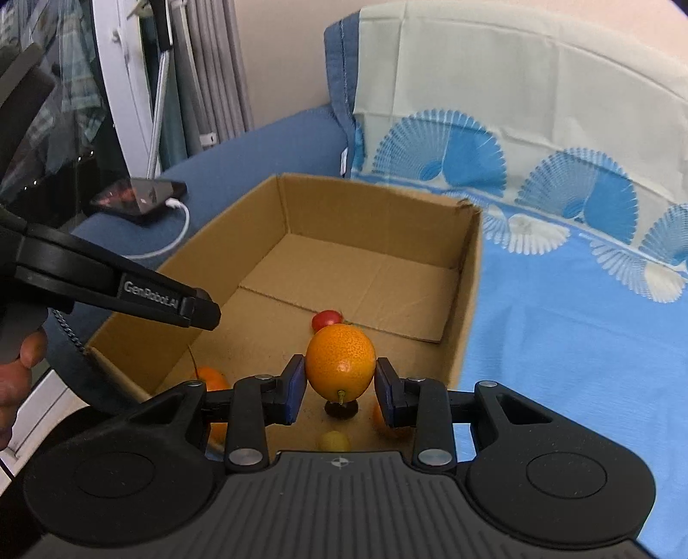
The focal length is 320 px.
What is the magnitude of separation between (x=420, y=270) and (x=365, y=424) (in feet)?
0.739

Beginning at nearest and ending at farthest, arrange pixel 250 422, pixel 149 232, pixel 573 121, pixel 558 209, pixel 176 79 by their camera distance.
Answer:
pixel 250 422
pixel 149 232
pixel 573 121
pixel 558 209
pixel 176 79

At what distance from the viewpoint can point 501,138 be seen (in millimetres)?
504

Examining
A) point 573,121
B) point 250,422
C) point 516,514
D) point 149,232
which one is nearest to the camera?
point 516,514

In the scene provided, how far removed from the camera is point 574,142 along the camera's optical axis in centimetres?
43.3

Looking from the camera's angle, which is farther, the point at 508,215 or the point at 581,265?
the point at 508,215

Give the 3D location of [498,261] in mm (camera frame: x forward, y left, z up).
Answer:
(463, -247, 41)

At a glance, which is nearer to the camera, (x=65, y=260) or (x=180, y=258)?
(x=65, y=260)

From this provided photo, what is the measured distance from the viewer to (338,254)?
457mm

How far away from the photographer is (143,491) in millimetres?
41

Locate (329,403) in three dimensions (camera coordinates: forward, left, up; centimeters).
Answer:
(27.8, 1.1, -10.4)

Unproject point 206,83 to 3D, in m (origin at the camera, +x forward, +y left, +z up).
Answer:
(0.748, 0.398, 0.602)

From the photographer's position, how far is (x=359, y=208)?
1.390ft

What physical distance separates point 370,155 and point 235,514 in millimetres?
677

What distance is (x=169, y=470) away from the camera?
0.048 m

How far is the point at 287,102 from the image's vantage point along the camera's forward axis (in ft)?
2.935

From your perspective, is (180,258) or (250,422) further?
(180,258)

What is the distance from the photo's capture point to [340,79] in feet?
1.935

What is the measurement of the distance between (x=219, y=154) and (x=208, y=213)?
0.161 meters

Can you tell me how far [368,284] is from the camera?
41.0 cm

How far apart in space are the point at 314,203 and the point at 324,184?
36 millimetres

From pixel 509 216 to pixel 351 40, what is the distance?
490mm

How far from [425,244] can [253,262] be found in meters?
0.236
